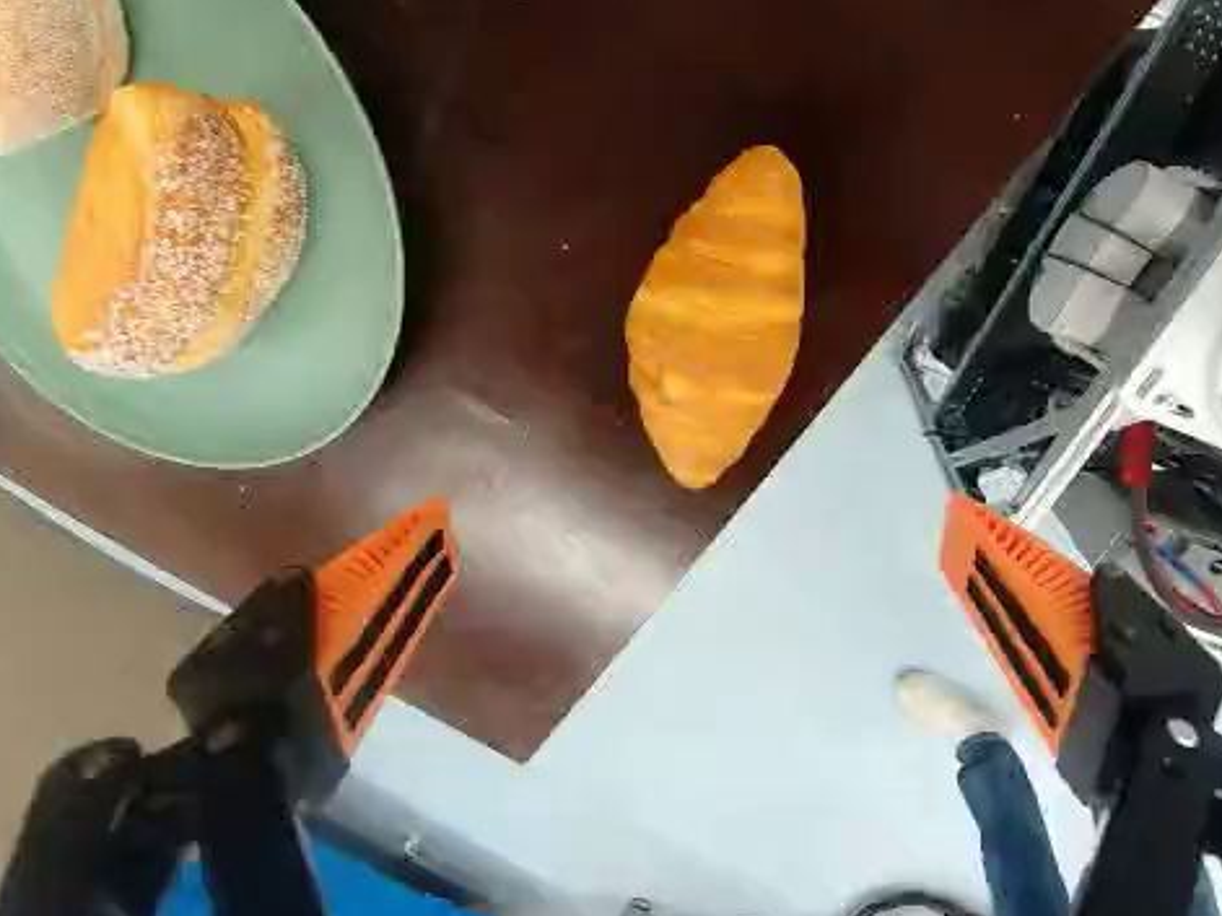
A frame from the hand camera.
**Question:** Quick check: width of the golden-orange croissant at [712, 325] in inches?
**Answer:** 2.5

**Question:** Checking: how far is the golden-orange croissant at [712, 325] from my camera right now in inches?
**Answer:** 8.9

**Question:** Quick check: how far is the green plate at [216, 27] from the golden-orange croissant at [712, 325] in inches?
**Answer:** 9.1

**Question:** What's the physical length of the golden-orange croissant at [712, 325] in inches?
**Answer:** 4.8

